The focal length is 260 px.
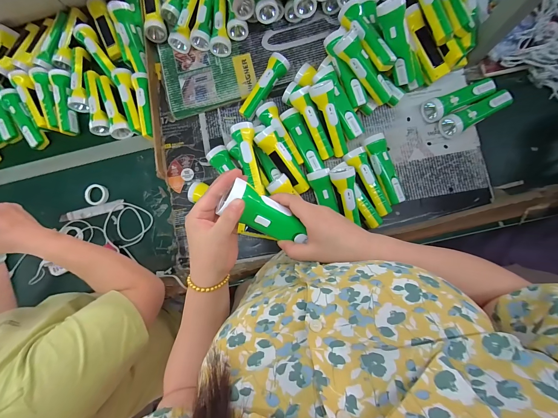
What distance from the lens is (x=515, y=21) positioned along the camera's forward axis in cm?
52.3

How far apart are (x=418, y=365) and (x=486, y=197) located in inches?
25.68

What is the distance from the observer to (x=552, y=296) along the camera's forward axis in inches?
9.06

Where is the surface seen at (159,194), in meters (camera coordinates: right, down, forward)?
(-0.318, -0.039, 0.697)

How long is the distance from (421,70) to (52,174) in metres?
1.010

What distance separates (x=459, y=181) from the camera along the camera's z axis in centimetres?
66.3

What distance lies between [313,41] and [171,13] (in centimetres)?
38.7

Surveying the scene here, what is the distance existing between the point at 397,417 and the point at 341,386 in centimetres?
4.0

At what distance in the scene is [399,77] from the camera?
0.617 m

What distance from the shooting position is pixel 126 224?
0.696 m

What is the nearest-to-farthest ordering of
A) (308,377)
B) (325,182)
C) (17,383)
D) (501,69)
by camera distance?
1. (308,377)
2. (17,383)
3. (325,182)
4. (501,69)

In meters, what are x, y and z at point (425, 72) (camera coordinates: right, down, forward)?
(0.349, -0.326, 0.625)

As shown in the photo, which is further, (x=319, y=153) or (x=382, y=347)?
(x=319, y=153)

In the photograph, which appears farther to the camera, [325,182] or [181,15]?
[181,15]

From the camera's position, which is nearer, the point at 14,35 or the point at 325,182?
the point at 325,182

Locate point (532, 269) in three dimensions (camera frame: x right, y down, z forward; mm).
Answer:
(906, 216, 935)

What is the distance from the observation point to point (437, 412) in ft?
0.550

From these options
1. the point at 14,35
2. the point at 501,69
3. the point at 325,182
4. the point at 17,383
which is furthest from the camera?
the point at 14,35

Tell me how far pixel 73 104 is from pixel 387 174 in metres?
0.838

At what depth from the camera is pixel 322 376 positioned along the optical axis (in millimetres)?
200

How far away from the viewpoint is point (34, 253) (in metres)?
0.472

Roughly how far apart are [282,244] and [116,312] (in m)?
0.321

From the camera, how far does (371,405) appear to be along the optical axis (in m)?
0.186
